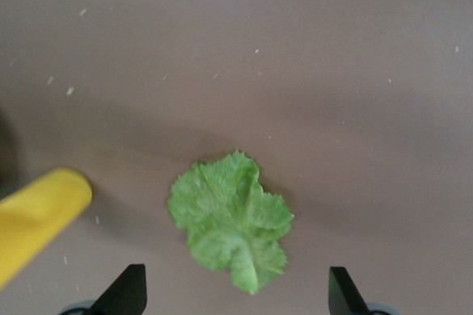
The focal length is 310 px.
Would the yellow squeeze bottle at pixel column 38, row 211 have to shift left in the image to move horizontally toward the lettuce? Answer: no
If a robot correctly reported which side of the yellow squeeze bottle at pixel column 38, row 211 the lettuce is on, what did it report, right or left? Answer: right
